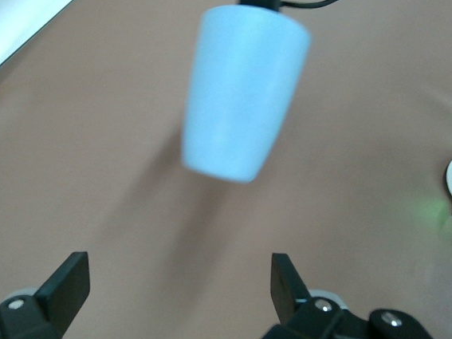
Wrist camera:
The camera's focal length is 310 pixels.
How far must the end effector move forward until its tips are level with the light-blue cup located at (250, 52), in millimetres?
98mm
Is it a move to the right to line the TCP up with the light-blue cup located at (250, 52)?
yes
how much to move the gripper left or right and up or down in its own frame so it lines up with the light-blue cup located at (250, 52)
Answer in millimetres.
52mm right and 137mm up
